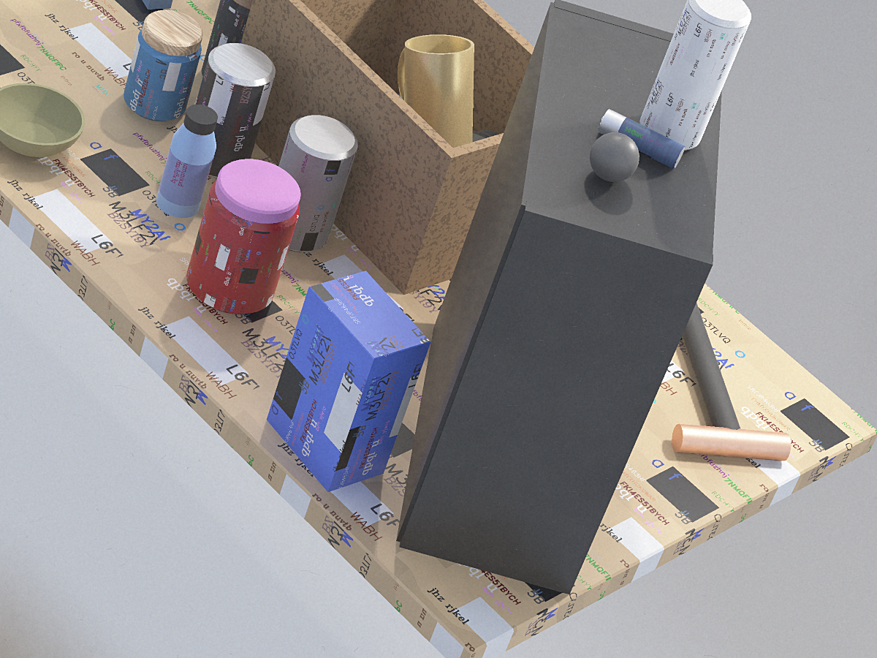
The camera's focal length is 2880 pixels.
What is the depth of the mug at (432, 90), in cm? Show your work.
Physical size ≈ 7.1 cm
Endpoints: (399, 90), (473, 91)
Apparent size = √((473 - 399)² + (91 - 90)²) = 74 px
Distance from the camera = focal length × physical size / apparent size = 2880 × 7.1 / 74 = 276.3 cm
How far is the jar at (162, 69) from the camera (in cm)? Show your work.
Physical size ≈ 10.9 cm
Endpoints: (150, 119), (177, 12)
Apparent size = √((177 - 150)² + (119 - 12)²) = 110 px
Distance from the camera = focal length × physical size / apparent size = 2880 × 10.9 / 110 = 285.4 cm
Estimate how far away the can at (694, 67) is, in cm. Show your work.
Physical size ≈ 5.3 cm
Endpoints: (665, 55), (725, 80)
Apparent size = √((725 - 665)² + (80 - 55)²) = 65 px
Distance from the camera = focal length × physical size / apparent size = 2880 × 5.3 / 65 = 234.8 cm
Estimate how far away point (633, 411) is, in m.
2.371
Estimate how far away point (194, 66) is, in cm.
282.4
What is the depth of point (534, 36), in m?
4.340
